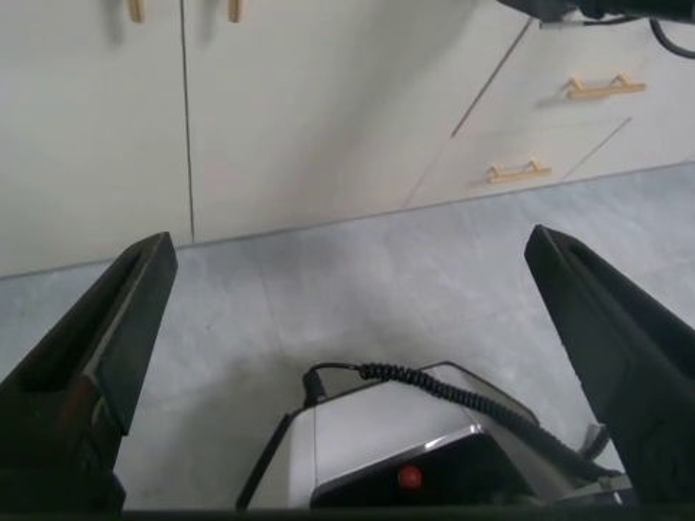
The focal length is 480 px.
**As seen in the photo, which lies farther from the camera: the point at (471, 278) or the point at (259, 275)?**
point at (471, 278)

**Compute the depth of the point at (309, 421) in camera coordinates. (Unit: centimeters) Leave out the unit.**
61.1

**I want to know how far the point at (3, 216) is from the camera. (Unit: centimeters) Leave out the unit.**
51.6

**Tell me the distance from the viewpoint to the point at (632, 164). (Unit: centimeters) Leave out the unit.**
106.5

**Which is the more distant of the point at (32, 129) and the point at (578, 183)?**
point at (578, 183)

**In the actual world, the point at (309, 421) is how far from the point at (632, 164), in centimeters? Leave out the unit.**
91.1

